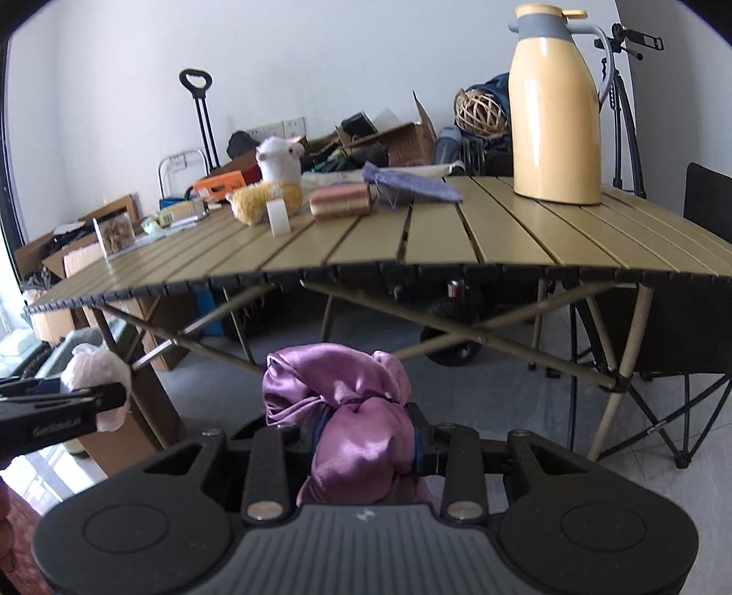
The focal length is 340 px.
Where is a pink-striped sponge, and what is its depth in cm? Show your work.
Pixel: (341, 201)
Endpoints: (309, 205), (372, 196)
Size in the image = √((372 - 309)² + (205 - 196)²) = 64 px
True size ≈ 7.7 cm
Depth = focal length × true size / size in the image = 340 × 7.7 / 64 = 40.9 cm
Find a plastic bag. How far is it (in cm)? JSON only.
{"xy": [94, 369], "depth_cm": 18.1}
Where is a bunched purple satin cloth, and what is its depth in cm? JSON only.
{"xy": [347, 412], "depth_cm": 11.2}
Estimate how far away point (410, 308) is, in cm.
34.7
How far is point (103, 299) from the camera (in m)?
0.317
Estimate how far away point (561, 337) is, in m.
0.952
